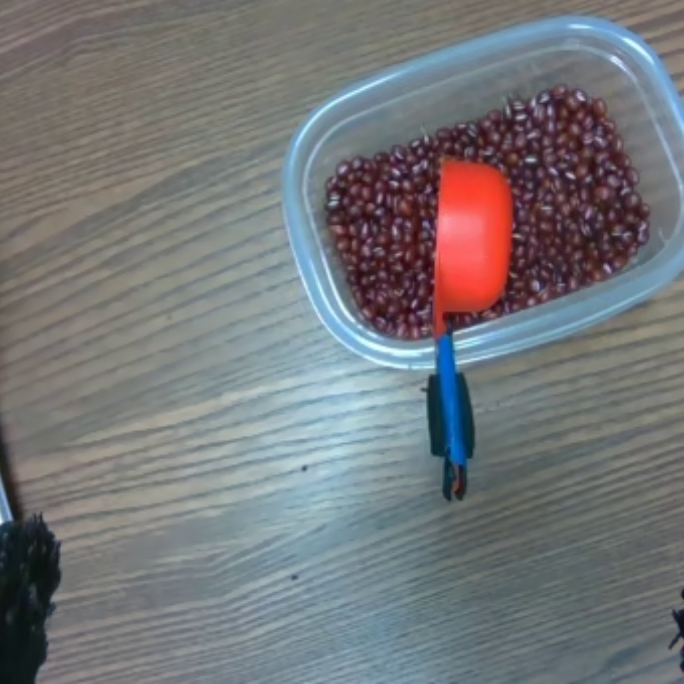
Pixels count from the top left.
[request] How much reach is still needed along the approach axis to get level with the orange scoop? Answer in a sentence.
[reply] For the fingertips to be even with the orange scoop, the arm must advance 17.3 centimeters.
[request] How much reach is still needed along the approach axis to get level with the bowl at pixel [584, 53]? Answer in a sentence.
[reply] For the fingertips to be even with the bowl at pixel [584, 53], the arm must advance 21.6 centimeters.
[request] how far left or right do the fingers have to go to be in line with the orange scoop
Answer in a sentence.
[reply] Centering the tool tip on the orange scoop calls for a sideways translation of 3.5 centimeters right.
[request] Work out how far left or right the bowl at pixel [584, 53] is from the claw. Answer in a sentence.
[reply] Centering the tool tip on the bowl at pixel [584, 53] calls for a sideways translation of 8.2 centimeters right.
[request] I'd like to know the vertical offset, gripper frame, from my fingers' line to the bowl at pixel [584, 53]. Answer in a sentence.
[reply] In the end effector frame, the vertical misalignment between the approach axis and the bowl at pixel [584, 53] is 5.9 centimeters up.
